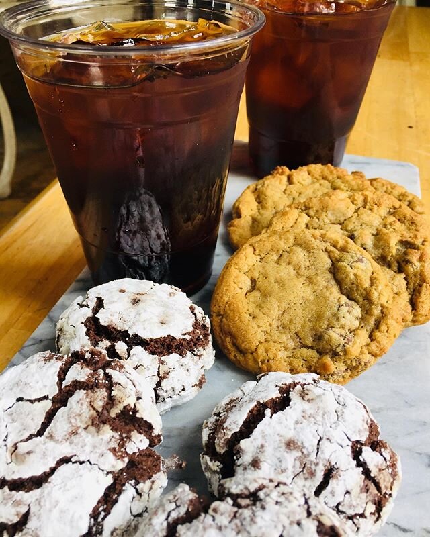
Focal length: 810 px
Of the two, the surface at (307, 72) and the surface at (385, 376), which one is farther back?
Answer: surface at (307, 72)
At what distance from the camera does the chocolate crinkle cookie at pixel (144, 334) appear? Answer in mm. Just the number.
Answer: 327
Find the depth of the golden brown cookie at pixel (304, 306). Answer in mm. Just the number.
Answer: 352
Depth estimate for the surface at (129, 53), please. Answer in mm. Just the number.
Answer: 302
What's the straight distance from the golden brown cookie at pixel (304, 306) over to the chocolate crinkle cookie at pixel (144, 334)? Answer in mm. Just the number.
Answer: 73
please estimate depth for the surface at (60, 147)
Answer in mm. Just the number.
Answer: 346
